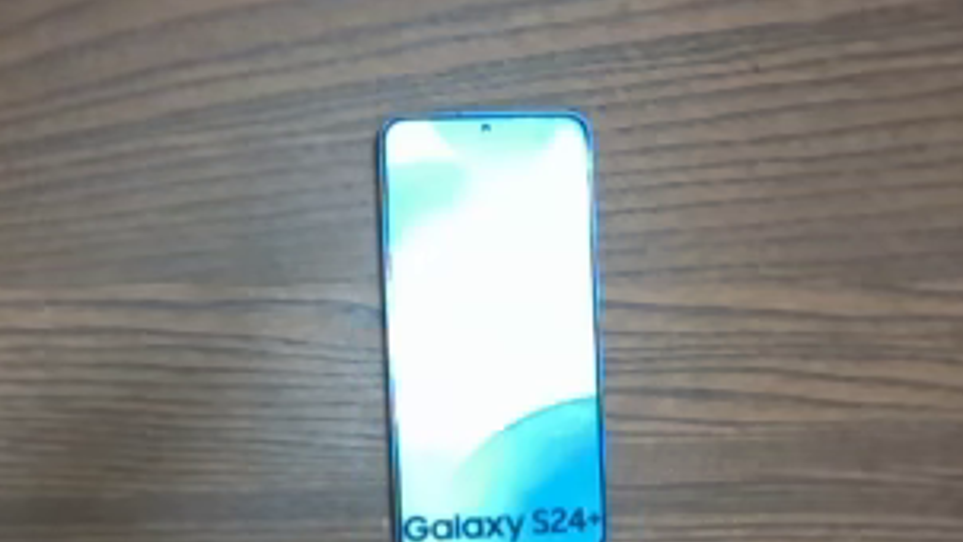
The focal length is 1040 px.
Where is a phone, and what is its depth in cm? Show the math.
Position in the image: (489, 227)
Endpoints: (388, 342), (595, 334)
Size in the image = √((595 − 388)² + (342 − 334)²) = 207 px
Actual size ≈ 7.3 cm
Distance from the camera = focal length × actual size / size in the image = 1040 × 7.3 / 207 = 36.7 cm
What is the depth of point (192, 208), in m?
0.360
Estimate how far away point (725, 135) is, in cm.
37.9
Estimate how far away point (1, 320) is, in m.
0.354
